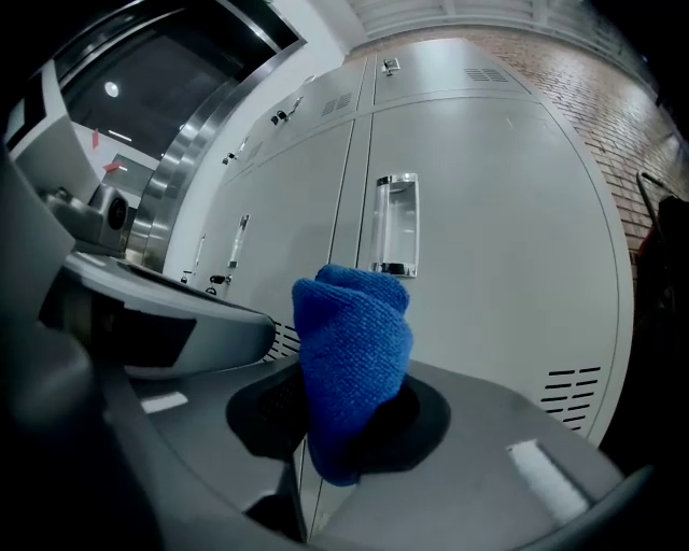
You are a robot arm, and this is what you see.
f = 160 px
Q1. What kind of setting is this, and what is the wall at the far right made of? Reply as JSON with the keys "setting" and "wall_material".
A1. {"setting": "indoor room", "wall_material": "brick"}

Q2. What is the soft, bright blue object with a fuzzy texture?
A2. A folded cloth

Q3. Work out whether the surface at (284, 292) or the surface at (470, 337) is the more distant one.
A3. the surface at (284, 292)

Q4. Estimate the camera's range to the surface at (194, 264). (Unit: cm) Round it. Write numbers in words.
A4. forty-three centimetres

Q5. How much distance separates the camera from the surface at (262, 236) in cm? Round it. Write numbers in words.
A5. twenty-four centimetres

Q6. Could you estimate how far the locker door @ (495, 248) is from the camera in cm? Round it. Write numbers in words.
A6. ten centimetres

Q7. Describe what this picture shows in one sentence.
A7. A gripper holds a folded blue cloth in front of a row of light grey metal lockers, with a brick wall to the right.

